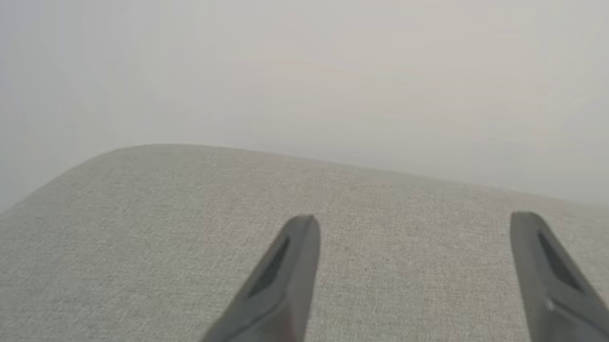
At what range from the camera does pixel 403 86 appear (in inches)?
27.11

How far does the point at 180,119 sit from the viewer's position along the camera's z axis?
80.2 centimetres

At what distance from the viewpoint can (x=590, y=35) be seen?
0.593 metres

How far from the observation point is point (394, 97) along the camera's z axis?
70.0cm

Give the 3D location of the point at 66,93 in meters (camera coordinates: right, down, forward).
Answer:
(-0.351, -0.117, 0.833)

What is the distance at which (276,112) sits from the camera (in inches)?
29.78

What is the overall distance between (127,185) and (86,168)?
69 mm

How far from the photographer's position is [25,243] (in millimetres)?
385

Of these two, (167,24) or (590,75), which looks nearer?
(590,75)

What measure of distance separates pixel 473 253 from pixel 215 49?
51.6cm

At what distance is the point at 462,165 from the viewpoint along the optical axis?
0.715 m

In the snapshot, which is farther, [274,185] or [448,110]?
[448,110]

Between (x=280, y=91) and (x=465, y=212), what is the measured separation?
401 millimetres

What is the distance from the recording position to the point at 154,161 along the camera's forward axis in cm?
51.0

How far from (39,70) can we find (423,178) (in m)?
0.629

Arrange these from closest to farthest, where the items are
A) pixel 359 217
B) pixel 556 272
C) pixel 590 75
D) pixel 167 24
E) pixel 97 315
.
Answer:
pixel 556 272
pixel 97 315
pixel 359 217
pixel 590 75
pixel 167 24

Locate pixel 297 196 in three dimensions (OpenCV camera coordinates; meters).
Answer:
(-0.004, 0.022, 0.435)

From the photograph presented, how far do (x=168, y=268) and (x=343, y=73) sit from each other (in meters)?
0.439

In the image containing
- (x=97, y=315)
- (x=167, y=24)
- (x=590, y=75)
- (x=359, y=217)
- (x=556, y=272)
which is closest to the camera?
(x=556, y=272)

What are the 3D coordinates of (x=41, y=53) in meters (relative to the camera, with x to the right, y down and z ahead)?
(-0.375, -0.172, 0.809)

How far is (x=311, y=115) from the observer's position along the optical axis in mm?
744

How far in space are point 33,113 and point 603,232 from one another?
33.06 inches
